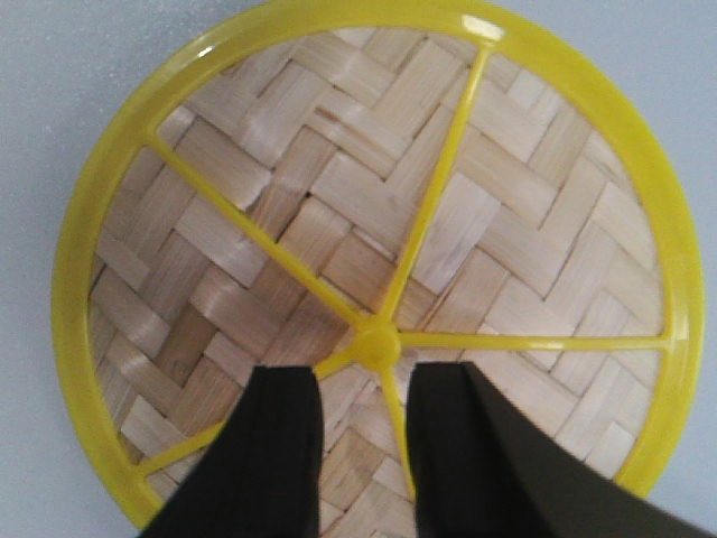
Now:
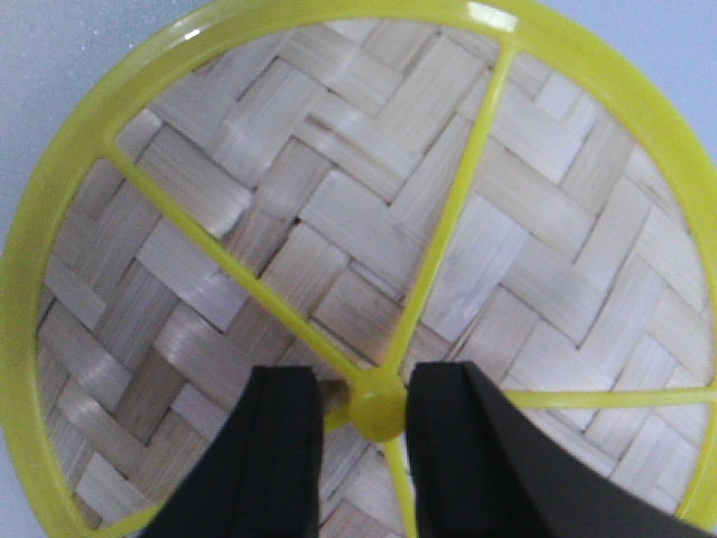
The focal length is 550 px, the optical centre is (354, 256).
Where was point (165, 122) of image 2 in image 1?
[198, 116]
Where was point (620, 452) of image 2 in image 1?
[582, 389]
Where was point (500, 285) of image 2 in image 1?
[476, 246]
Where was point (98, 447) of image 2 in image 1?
[140, 391]
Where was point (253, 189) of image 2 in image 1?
[272, 170]
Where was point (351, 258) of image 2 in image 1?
[353, 225]
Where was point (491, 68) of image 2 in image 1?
[469, 67]
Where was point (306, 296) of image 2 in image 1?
[316, 257]
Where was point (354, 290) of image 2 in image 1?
[356, 252]
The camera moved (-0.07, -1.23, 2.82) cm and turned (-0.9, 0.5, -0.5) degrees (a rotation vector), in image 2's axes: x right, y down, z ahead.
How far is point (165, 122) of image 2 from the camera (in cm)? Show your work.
Match in image 1: (198, 116)
Lens distortion: small
Without the rotation = (198, 116) rotated by (0.9, -0.5, 0.5) degrees = (193, 105)
Parallax in x = 193 - 165 = 28 px
Pixels from centre = 193 - 354 = -161 px
Depth = (focal length · move right - pixels from centre · move ahead) / parallax = (550 · (-0.07) - (-161) · 2.82) / 28 = (-38.5 - (-454.02)) / 28 = 415.52 / 28 = 14.8 cm
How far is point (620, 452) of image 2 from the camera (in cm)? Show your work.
Match in image 1: (582, 389)
Lens distortion: small
Without the rotation = (582, 389) rotated by (0.9, -0.5, 0.5) degrees = (574, 381)
Parallax in y = 381 - 452 = -71 px
Pixels from centre = 381 - 256 = 125 px
Depth = (focal length · move down - pixels from centre · move ahead) / parallax = (550 · (-1.23) - 125 · 2.82) / (-71) = (-676.5 - 352.5) / (-71) = -1029 / (-71) = 14.5 cm
